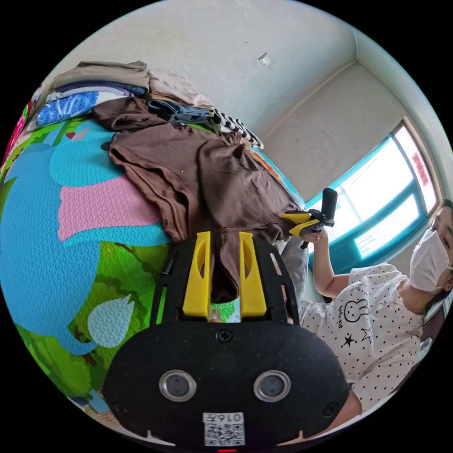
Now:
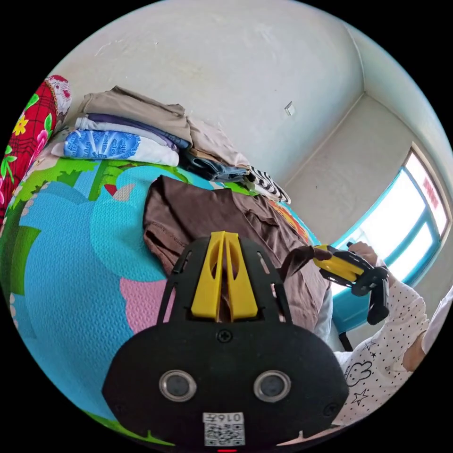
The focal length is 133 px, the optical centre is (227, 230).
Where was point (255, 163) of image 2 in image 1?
[227, 111]
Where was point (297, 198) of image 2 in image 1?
[276, 150]
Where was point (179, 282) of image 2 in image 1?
on the gripper
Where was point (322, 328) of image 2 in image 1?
[297, 273]
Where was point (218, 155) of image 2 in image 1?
[176, 97]
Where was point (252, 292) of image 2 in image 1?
on the gripper
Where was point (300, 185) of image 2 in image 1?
[280, 138]
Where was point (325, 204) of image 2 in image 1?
[305, 158]
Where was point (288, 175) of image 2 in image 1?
[267, 127]
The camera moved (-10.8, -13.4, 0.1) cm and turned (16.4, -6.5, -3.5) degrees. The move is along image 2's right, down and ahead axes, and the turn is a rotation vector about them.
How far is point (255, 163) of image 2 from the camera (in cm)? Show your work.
Same point in image 1: (227, 111)
Lens distortion: too large to triangulate
Depth by eye ≈ 142.0 cm
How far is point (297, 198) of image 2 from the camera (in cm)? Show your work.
Same point in image 1: (276, 150)
Lens distortion: too large to triangulate
Depth by eye ≈ 219.5 cm
